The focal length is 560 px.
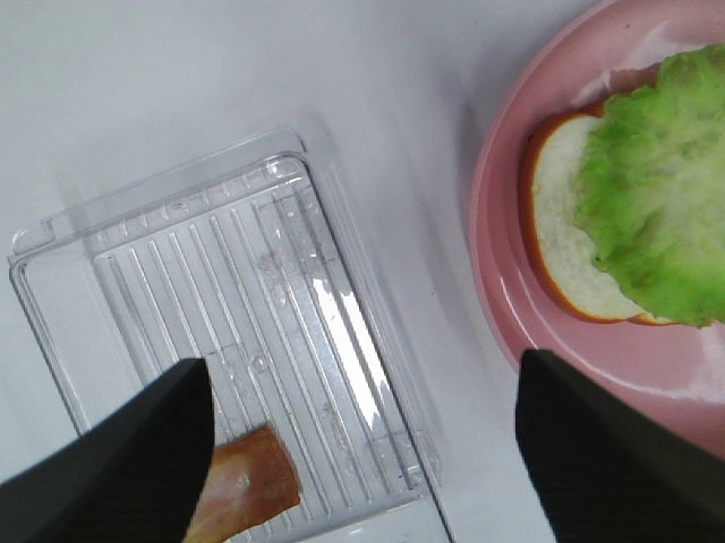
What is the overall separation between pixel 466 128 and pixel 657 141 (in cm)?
8.1

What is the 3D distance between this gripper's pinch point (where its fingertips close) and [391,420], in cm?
17.0

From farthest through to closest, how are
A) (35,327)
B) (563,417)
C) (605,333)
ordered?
(35,327) → (605,333) → (563,417)

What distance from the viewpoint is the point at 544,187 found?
24.4 centimetres

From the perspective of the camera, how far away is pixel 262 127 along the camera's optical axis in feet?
0.891

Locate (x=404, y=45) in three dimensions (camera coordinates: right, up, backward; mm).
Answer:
(21, 95, -264)

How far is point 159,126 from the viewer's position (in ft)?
0.900

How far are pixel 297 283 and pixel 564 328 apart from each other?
130 mm

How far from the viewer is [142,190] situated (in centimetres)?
27.5

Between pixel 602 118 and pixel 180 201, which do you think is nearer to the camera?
pixel 602 118

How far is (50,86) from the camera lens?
0.275m

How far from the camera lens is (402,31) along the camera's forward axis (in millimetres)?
264

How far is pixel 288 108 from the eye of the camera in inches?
10.64

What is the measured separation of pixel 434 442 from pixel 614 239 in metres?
0.131

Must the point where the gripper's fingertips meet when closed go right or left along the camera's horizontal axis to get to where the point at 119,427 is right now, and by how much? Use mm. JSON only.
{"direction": "left", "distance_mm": 38}

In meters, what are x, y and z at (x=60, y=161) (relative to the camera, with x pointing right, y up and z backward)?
(-0.148, 0.042, -0.278)

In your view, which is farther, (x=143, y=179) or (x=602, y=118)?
(x=143, y=179)

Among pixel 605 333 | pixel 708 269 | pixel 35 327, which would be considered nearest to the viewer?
pixel 708 269

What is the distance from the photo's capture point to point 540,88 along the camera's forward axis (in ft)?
0.808

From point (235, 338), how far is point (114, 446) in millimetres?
201

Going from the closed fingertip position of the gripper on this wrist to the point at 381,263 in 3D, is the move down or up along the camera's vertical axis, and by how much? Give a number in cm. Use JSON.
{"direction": "up", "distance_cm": 2.4}

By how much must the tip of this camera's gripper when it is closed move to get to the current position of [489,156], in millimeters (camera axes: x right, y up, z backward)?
(56, 71, -123)

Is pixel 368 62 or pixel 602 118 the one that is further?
pixel 368 62

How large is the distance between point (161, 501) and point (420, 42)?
0.228 meters

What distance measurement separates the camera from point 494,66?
0.263m

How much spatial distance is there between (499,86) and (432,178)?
0.052 metres

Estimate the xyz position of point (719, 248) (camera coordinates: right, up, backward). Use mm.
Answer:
(151, -1, -237)
